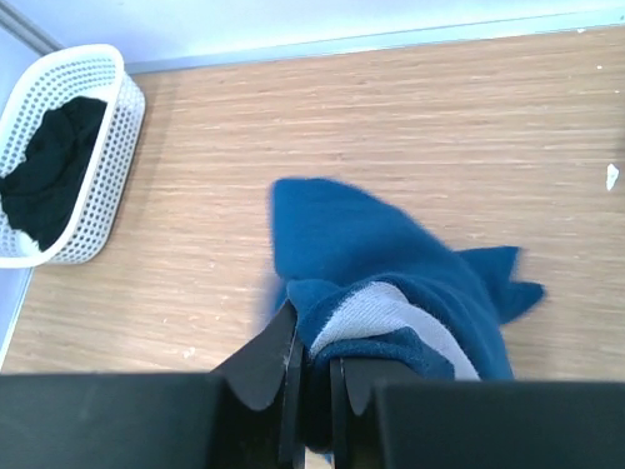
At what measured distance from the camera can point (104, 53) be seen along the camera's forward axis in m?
0.749

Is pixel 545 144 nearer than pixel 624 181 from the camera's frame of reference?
No

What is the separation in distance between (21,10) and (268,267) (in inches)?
23.19

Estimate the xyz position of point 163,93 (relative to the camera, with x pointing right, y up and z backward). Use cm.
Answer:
(-24.1, 22.8, -79.9)

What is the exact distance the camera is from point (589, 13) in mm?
562

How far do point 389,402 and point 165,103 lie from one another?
2.680 feet

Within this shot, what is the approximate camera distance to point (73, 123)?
0.805 metres

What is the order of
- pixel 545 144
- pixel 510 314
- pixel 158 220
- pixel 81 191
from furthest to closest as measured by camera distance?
pixel 158 220 > pixel 81 191 > pixel 545 144 > pixel 510 314

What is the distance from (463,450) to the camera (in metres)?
0.031

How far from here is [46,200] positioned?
0.753 meters

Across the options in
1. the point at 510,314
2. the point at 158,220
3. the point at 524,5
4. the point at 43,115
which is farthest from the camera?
the point at 43,115

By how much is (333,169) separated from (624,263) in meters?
0.340

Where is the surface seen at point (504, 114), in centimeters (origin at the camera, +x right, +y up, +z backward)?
(22.3, 13.9, -56.3)

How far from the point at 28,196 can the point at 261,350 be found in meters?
0.798

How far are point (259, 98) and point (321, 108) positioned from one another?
0.106 meters

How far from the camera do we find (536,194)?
1.701 feet

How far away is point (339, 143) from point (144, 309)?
346 millimetres

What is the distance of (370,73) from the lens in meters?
0.654

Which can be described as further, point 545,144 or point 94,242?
point 94,242

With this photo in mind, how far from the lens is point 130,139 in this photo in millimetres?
754

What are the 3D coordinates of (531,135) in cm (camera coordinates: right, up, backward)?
(24.6, 11.1, -54.1)

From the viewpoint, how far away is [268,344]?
0.098m

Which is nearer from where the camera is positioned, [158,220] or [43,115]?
[158,220]
